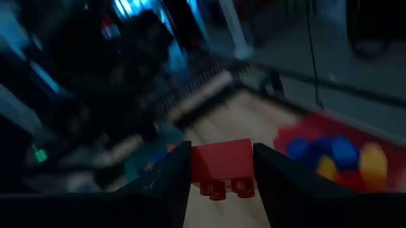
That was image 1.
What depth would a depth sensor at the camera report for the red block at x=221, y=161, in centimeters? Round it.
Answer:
10 centimetres.
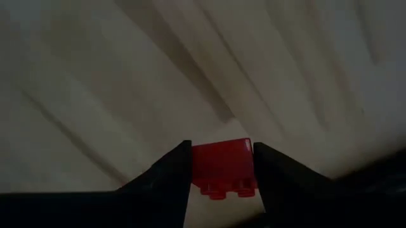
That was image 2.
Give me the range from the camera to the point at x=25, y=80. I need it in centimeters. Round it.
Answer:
17 centimetres.
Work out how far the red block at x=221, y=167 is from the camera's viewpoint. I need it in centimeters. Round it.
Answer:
10 centimetres.
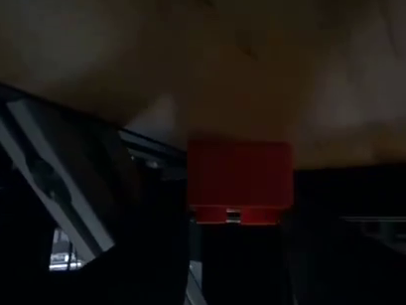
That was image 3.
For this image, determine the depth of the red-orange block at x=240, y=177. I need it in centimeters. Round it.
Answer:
9 centimetres.
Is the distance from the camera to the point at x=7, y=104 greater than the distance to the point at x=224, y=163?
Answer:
No.
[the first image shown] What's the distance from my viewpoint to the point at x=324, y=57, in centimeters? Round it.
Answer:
215 centimetres.
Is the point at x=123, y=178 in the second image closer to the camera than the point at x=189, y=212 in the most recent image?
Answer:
No.
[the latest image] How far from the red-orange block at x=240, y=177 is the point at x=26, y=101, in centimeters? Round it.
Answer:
6 centimetres.
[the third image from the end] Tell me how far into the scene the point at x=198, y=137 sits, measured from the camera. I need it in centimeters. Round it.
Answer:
66 centimetres.
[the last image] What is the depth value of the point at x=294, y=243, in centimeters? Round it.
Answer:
9 centimetres.
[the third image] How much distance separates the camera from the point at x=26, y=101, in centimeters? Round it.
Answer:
7 centimetres.
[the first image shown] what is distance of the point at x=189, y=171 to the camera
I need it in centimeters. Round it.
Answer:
9 centimetres.
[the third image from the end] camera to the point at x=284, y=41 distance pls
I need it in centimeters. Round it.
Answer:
281 centimetres.
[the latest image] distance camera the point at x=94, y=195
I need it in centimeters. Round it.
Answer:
8 centimetres.
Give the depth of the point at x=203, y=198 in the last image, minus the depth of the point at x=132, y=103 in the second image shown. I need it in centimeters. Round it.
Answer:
-8 centimetres.
